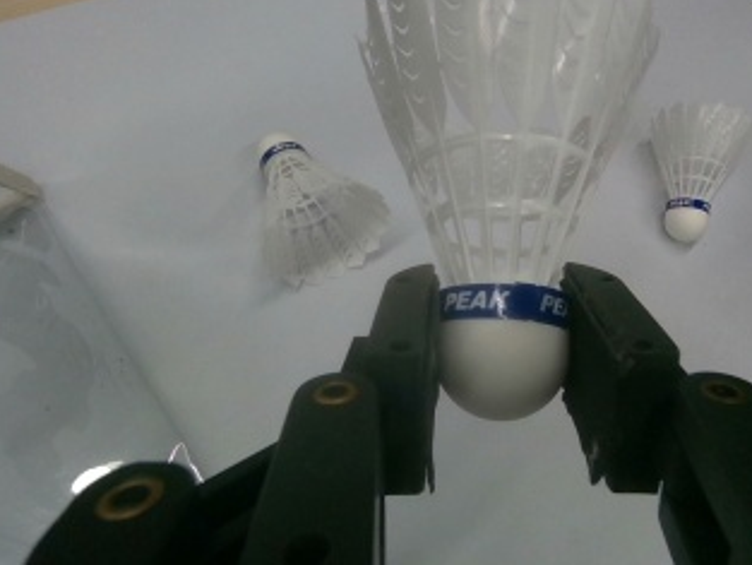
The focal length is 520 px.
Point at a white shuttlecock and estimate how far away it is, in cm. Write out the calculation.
Location: (697, 131)
Opposite edges: (653, 149), (723, 181)
Apparent span = √((723 − 653)² + (181 − 149)²) = 77 px
Actual span ≈ 4.6 cm
Depth = focal length × actual span / apparent span = 520 × 4.6 / 77 = 31.1 cm
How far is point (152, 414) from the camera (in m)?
0.22
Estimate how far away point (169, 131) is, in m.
0.28
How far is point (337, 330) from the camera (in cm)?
25.7
